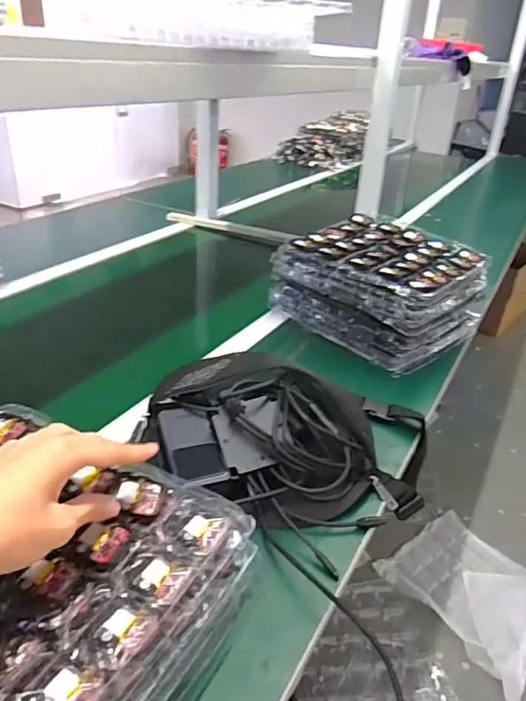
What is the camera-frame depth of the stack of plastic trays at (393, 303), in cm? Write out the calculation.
Edge pixels: (271, 256), (478, 326)
Real size across the line of sight: about 38.9 cm
Size in the image = sqrt((478 - 271)^2 + (326 - 256)^2) = 219 px
Focal length: about 540 px
Depth = focal length * real size / size in the image = 540 * 38.9 / 219 = 95.9 cm
